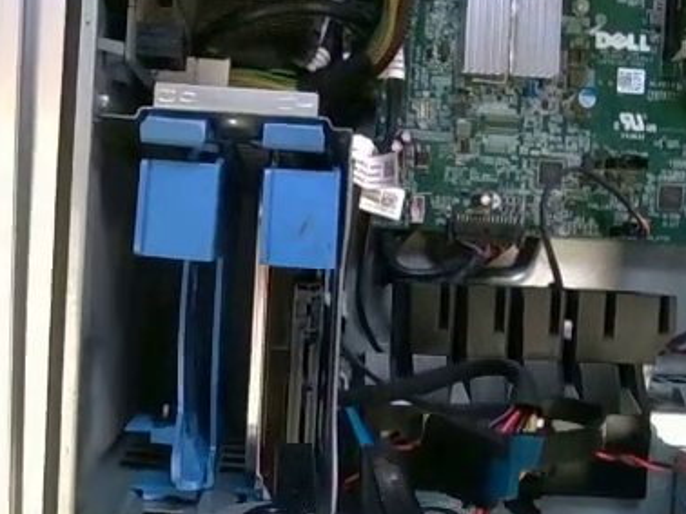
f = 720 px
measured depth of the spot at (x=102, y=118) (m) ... 0.184
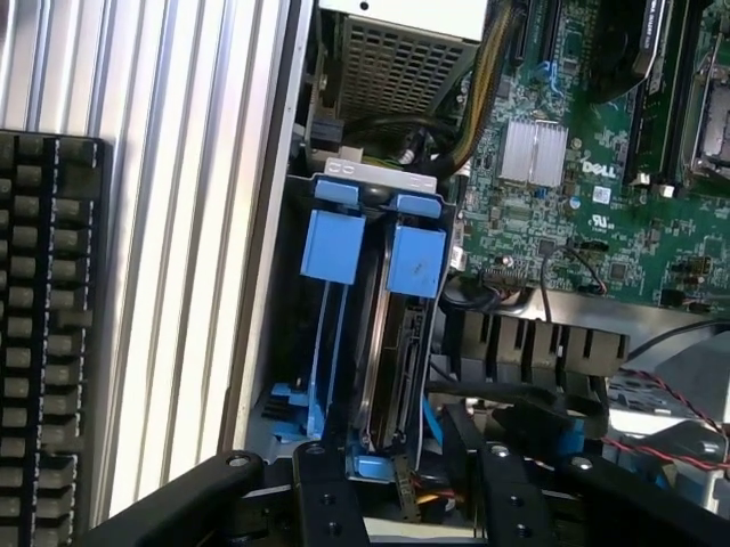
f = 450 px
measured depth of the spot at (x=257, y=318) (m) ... 0.159
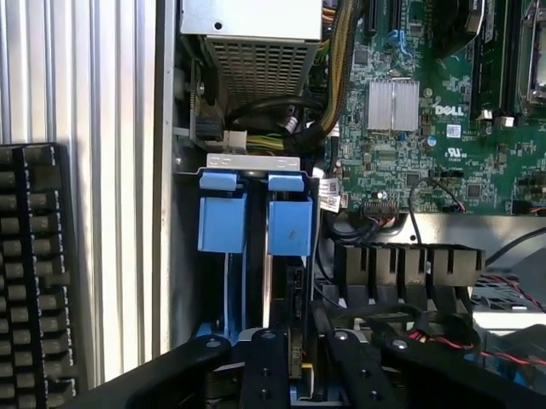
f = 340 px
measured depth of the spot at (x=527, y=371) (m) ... 0.187
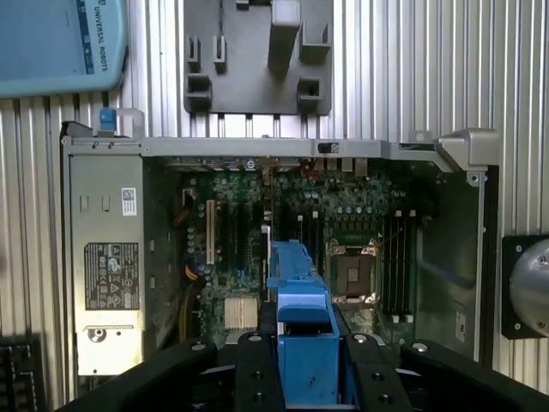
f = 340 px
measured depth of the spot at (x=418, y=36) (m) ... 0.483
